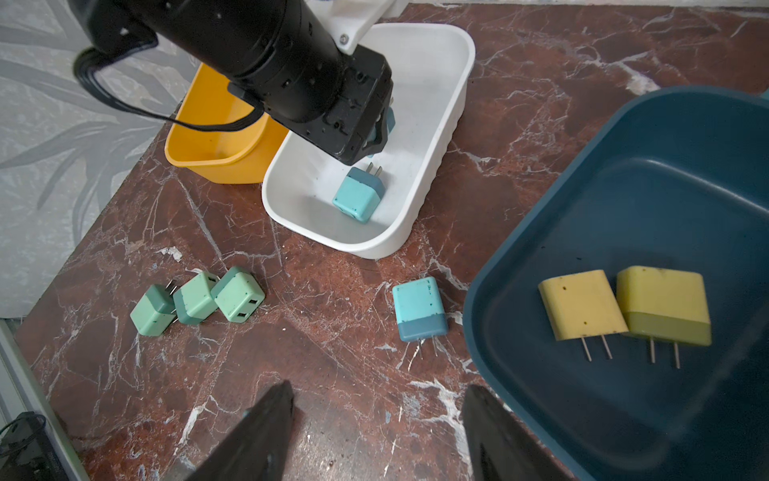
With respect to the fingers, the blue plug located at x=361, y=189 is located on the left.
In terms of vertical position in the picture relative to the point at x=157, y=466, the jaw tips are further up.
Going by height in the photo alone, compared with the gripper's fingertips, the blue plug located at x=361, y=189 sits higher.
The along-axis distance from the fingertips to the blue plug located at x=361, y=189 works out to 22 cm.
